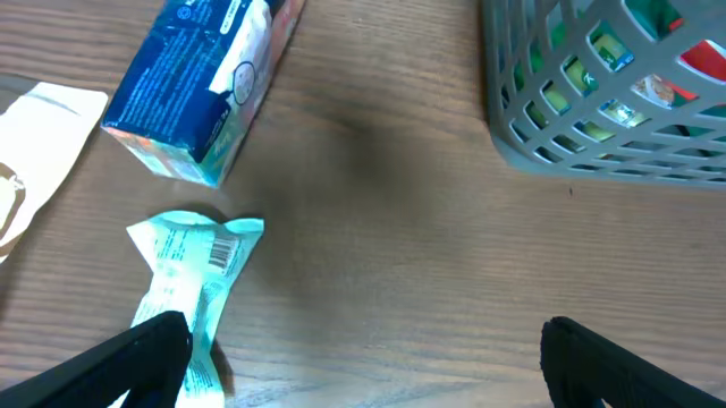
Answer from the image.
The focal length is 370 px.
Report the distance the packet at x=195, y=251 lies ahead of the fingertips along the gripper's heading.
Roughly 110 mm ahead of the tips.
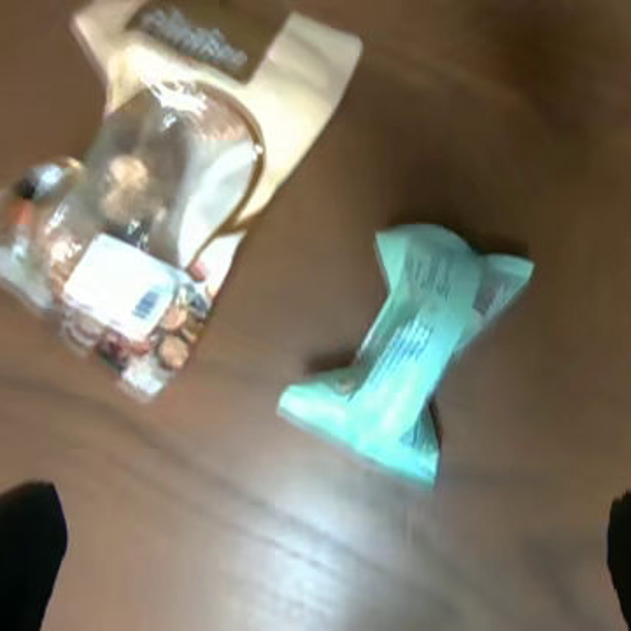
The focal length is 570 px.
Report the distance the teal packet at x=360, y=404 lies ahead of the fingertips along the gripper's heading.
Roughly 160 mm ahead of the tips.
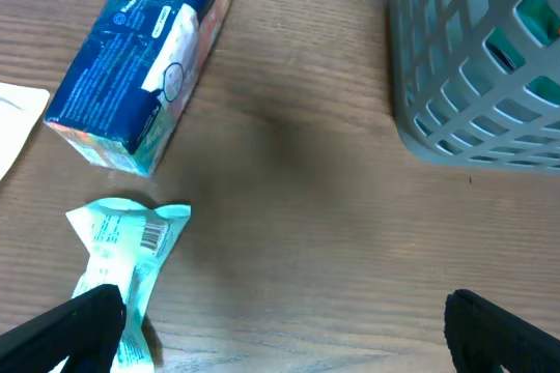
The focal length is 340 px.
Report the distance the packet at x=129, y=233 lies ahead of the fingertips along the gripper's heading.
Roughly 110 mm ahead of the tips.
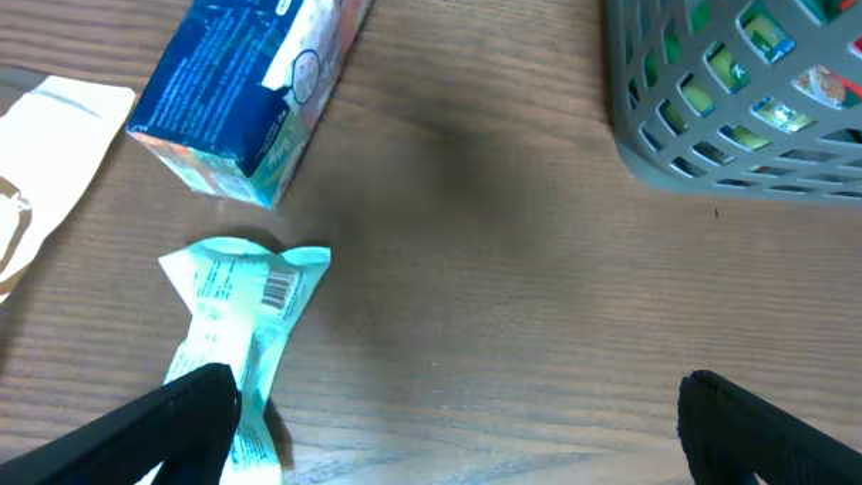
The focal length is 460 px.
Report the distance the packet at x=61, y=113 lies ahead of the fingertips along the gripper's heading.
Roughly 179 mm ahead of the tips.
